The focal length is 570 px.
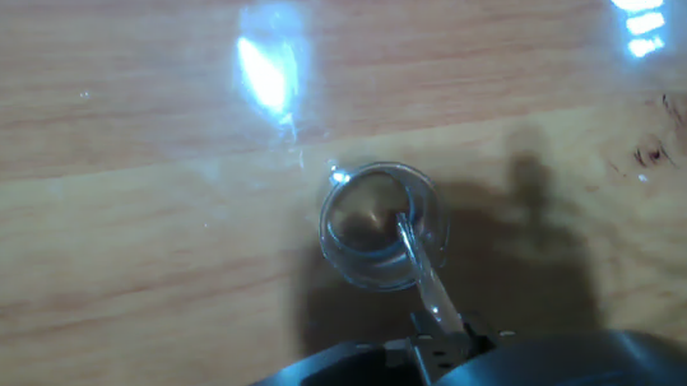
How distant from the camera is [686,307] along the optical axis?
0.426m

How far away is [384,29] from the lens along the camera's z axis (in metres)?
0.388

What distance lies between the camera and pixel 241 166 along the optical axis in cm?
39.0

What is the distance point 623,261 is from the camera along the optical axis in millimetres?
418

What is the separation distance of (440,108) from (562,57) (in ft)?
0.301

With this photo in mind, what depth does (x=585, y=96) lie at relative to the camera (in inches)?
15.83

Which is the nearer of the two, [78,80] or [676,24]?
[78,80]

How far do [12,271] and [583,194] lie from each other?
0.395 m

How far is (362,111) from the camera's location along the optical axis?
39.2cm

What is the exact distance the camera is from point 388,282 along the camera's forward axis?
0.403m

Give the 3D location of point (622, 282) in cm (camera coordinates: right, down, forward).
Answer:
(20.3, 6.5, 42.0)

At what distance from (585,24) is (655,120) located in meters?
0.085

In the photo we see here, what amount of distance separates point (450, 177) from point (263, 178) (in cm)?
13.0

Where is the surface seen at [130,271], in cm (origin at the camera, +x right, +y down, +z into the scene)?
(-14.4, 5.4, 39.3)

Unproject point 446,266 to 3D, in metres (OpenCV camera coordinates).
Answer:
(0.074, 0.053, 0.409)

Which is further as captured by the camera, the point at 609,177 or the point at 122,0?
the point at 609,177

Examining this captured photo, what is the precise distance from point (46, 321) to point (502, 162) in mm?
331

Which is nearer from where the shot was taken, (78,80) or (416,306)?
(78,80)

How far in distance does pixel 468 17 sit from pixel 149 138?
0.751ft

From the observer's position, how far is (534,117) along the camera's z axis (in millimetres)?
402

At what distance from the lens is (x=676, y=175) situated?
1.354ft
